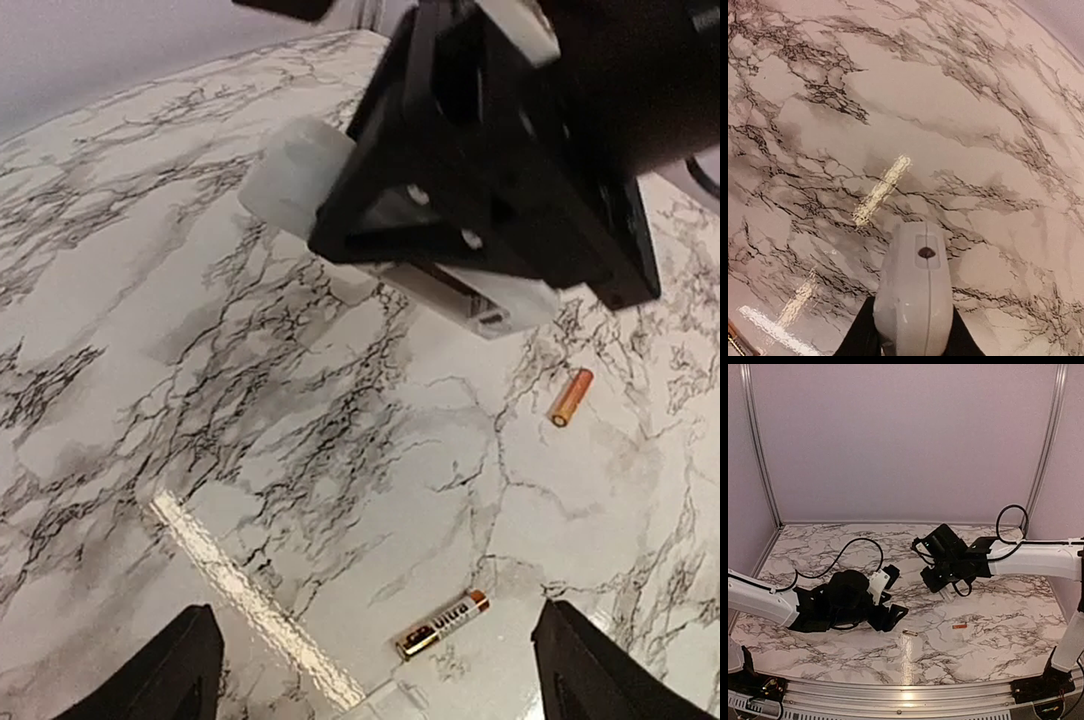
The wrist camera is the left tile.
In the direction the fingers point, how far is the remote at pixel column 292, row 176 ahead of the jaws (centimeters)? Answer in a sentence.
Answer:
Depth-wise, along the approach, the remote at pixel column 292, row 176 lies in front of the fingers by 10.2 cm.
side-to-side offset of the remote at pixel column 292, row 176 from fingertips
I need it in centimeters. Answer in a sentence.
Answer:
The lateral offset of the remote at pixel column 292, row 176 from the gripper fingertips is 2.8 cm to the left.
How much up or down, in tool terms, separates the jaws' aim from the remote at pixel column 292, row 176 (centimeters)? Answer in a sentence.
Answer:
Viewed through the wrist-mounted camera, the remote at pixel column 292, row 176 is displaced vertically from the gripper's boresight by 8.1 cm up.
